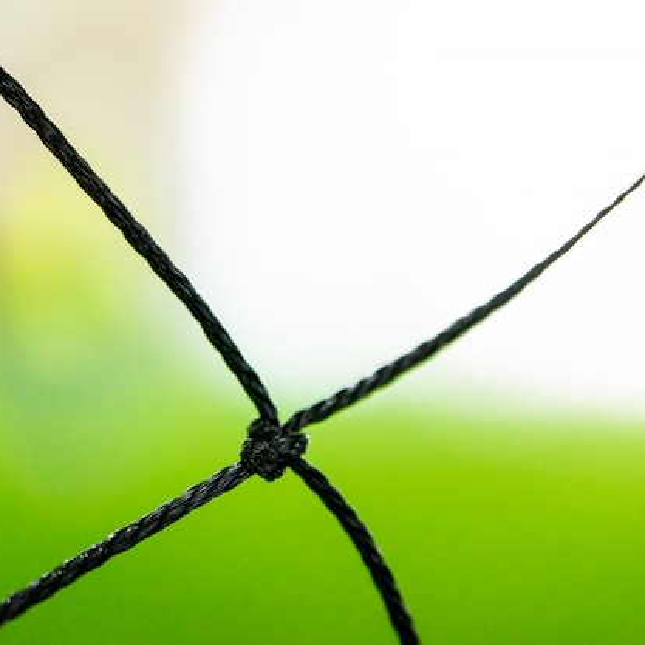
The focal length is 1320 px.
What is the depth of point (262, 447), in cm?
19.7
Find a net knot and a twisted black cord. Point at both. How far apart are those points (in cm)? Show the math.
Net knot: at (271, 449), depth ≈ 19.7 cm
Twisted black cord: at (492, 305), depth ≈ 18.4 cm
Difference across the image ≈ 3.8 cm
Depth difference = 19.7 - 18.4 = 1.3 cm
Distance = √(difference across the image² + depth difference²) = √(3.8² + 1.3²) = 4.0 cm
